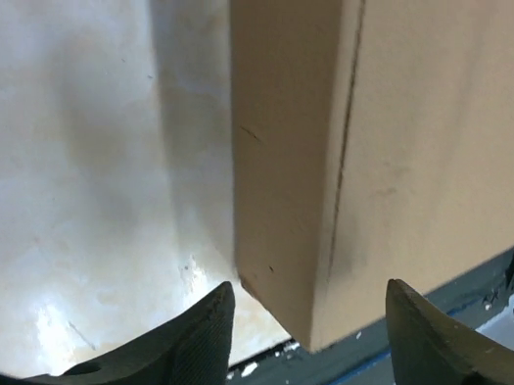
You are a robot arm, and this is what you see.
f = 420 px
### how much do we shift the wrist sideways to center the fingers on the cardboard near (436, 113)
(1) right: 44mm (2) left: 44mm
1

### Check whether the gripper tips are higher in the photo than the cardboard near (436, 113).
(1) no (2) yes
1

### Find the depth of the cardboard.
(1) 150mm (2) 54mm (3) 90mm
1

